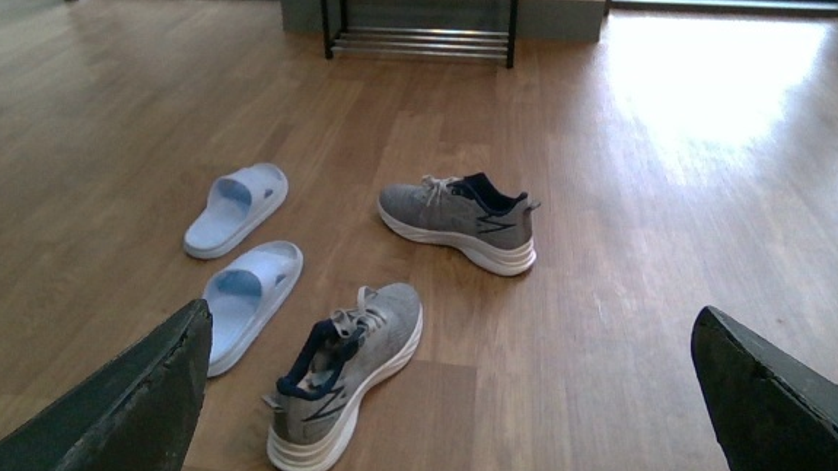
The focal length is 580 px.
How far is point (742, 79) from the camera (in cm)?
150.2
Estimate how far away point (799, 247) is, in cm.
91.4
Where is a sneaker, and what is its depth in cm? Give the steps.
Location: (357, 347)
Edges: (275, 464), (403, 284)
Apparent size = √((403 − 275)² + (464 − 284)²) = 221 px
Actual size ≈ 25.4 cm
Distance from the camera = focal length × actual size ÷ apparent size = 580 × 25.4 ÷ 221 = 66.7 cm
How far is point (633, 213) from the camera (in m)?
1.00
